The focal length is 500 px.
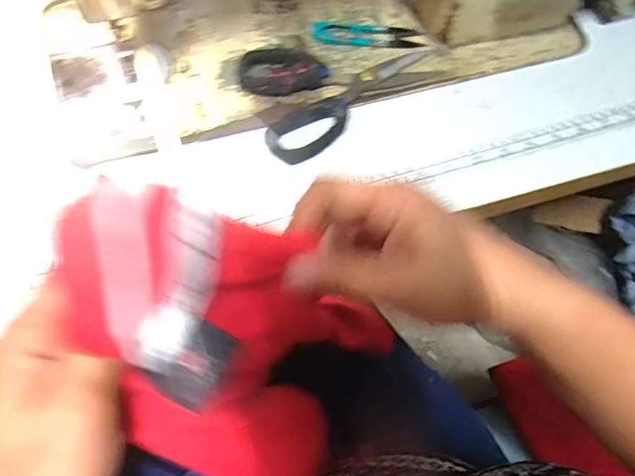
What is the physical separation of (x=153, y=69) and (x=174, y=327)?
0.294 meters

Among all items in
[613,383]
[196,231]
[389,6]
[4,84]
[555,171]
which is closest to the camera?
[196,231]

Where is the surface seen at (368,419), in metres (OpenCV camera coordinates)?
(0.102, 0.359, 0.993)

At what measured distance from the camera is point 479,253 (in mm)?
237

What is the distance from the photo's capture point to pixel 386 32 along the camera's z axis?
0.460 metres

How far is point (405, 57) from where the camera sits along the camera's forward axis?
450mm

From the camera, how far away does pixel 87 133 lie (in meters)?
0.402

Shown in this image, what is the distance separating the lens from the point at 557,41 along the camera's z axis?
47.1 cm

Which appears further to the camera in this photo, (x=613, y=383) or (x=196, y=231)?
(x=613, y=383)

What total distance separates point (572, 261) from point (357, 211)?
91.4cm

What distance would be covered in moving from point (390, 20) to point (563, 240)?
723 millimetres

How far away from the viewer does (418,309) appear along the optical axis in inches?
9.77

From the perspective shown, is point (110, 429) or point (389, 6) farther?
point (389, 6)

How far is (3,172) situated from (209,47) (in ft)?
0.642

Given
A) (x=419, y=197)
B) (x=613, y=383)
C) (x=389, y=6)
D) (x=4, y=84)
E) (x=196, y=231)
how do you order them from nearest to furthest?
(x=196, y=231) < (x=419, y=197) < (x=613, y=383) < (x=4, y=84) < (x=389, y=6)

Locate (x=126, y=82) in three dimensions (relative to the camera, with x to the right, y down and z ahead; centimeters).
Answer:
(-16.1, -13.1, 42.4)

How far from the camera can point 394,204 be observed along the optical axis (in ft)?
0.779

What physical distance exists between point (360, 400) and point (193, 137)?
74.1 cm

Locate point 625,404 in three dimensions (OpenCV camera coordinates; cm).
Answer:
(16.3, 8.8, 26.7)

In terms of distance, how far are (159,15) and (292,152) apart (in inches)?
7.35

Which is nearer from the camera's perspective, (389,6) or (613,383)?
(613,383)

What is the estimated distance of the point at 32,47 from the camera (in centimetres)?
42.6

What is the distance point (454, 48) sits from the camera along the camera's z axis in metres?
0.463
